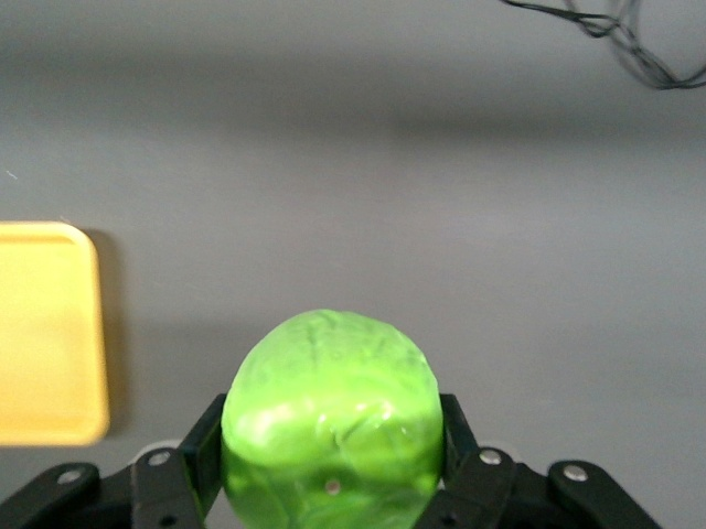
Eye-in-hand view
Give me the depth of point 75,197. approximately 19.9 inches
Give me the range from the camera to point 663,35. approximately 18.7 inches
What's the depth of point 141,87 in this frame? approximately 19.3 inches
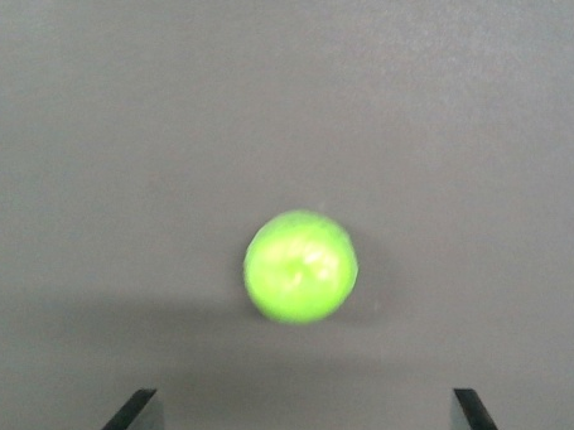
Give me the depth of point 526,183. approximately 13.4 inches
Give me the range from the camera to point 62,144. approximately 14.4 inches
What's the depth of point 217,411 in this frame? approximately 14.8 inches
